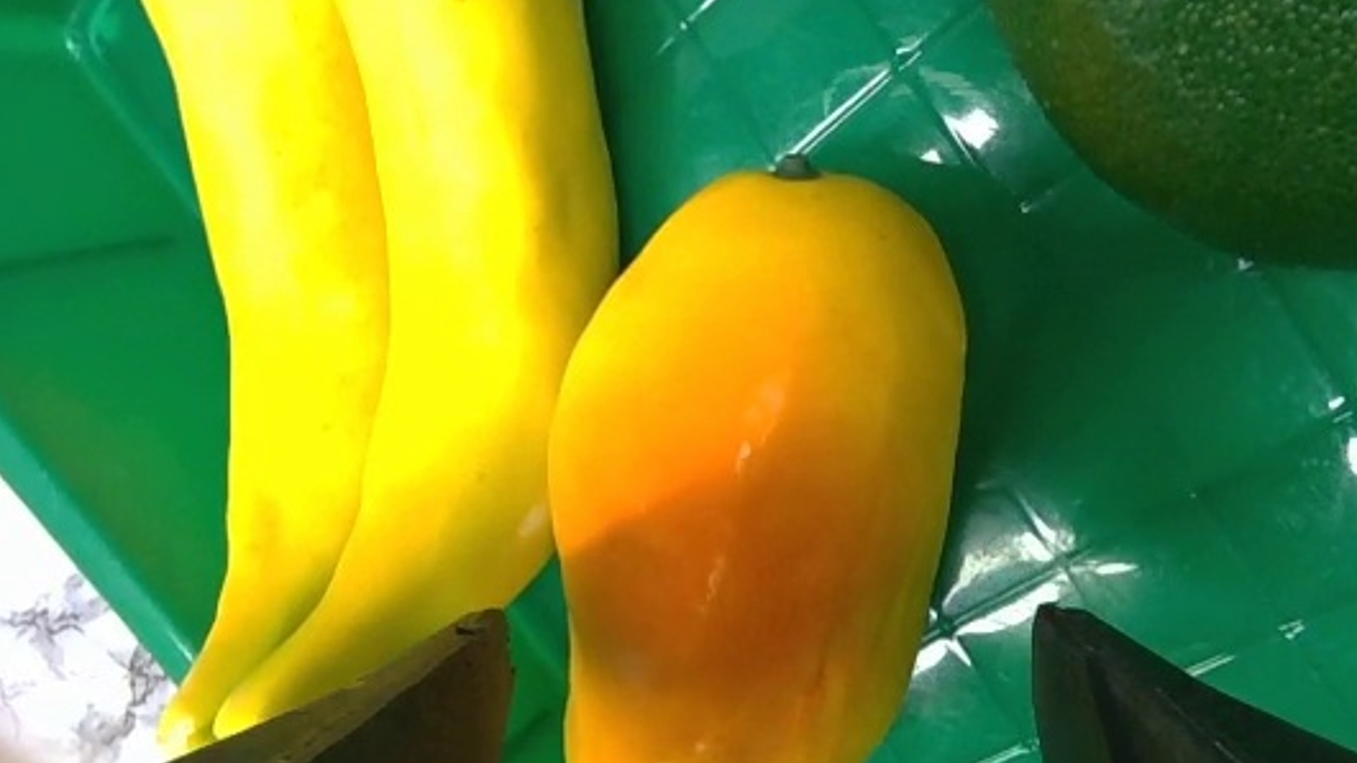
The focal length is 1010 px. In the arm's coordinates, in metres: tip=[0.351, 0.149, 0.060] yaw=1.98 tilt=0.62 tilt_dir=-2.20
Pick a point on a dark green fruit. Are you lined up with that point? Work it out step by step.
Dark green fruit: at (1322, 75)
Where the gripper would land if lowered vertically: (775, 638)
Offset right in the image ≈ 0.062 m
Offset up in the image ≈ 0.073 m
Image right, in the arm's axes = (cos(yaw), sin(yaw)) = (cos(1.98), sin(1.98)) = (-0.398, 0.917)
Image up, in the arm's axes = (-sin(yaw), cos(yaw)) = (-0.917, -0.398)
Move = offset right × image right + offset up × image up = 0.062 × (-0.398, 0.917) + 0.073 × (-0.917, -0.398) = (-0.092, 0.028) m
New position = tip + move = (0.351, 0.149) + (-0.092, 0.028) = (0.259, 0.177) m
Length of the move = √((-0.092)² + 0.028²) = 0.096 m
Lined up (within 0.02 m)? 0.096 ≥ 0.02, so no
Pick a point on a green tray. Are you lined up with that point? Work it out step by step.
Green tray: at (1337, 487)
Where the gripper would land if lowered vertically: (775, 638)
Offset right in the image ≈ 0.078 m
Offset up in the image ≈ 0.017 m
Image right, in the arm's axes = (cos(yaw), sin(yaw)) = (cos(1.98), sin(1.98)) = (-0.398, 0.917)
Image up, in the arm's axes = (-sin(yaw), cos(yaw)) = (-0.917, -0.398)
Move = offset right × image right + offset up × image up = 0.078 × (-0.398, 0.917) + 0.017 × (-0.917, -0.398) = (-0.047, 0.065) m
New position = tip + move = (0.351, 0.149) + (-0.047, 0.065) = (0.304, 0.214) m
Length of the move = √((-0.047)² + 0.065²) = 0.080 m
Lined up (within 0.02 m)? 0.080 ≥ 0.02, so no
